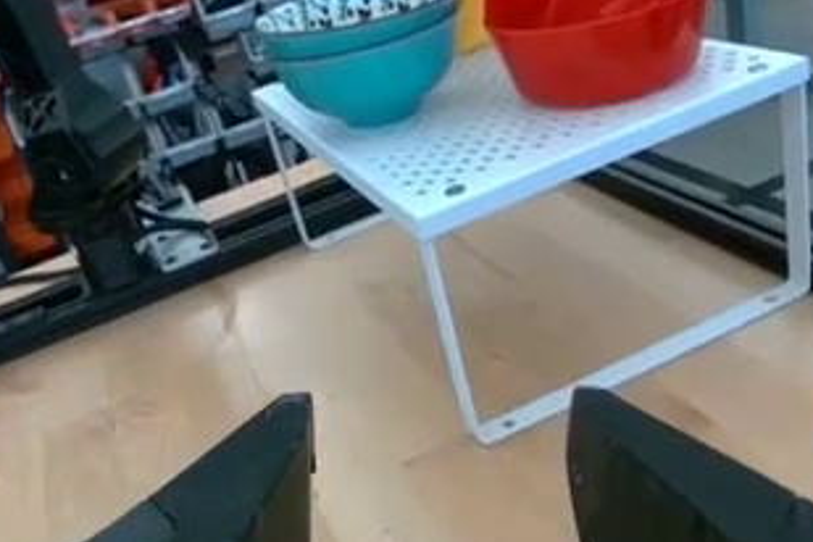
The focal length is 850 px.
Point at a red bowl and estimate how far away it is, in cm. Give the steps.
Pixel: (585, 64)
Endpoints: (510, 73), (704, 24)
Size in pixels = sqrt((704 - 510)^2 + (73 - 24)^2) = 200 px
Actual size ≈ 9.6 cm
Depth = focal length * actual size / size in pixels = 850 * 9.6 / 200 = 40.8 cm
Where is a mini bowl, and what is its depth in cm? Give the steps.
Pixel: (367, 85)
Endpoints: (299, 101), (452, 61)
Size in pixels = sqrt((452 - 299)^2 + (101 - 61)^2) = 158 px
Actual size ≈ 8.8 cm
Depth = focal length * actual size / size in pixels = 850 * 8.8 / 158 = 47.3 cm
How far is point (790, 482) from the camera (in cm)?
36.6
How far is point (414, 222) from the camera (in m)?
0.381
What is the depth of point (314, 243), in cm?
70.9
